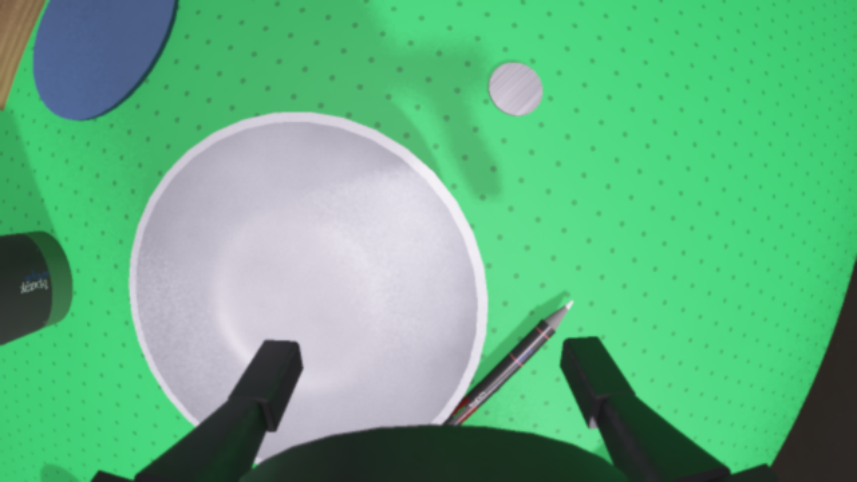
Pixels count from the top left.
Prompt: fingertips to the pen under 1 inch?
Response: no

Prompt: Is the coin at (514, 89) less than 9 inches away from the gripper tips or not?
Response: yes

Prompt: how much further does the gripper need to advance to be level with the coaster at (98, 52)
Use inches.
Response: 2.5

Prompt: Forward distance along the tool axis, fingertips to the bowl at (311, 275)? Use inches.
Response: 1.8

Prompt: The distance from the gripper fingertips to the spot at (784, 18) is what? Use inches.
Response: 9.5

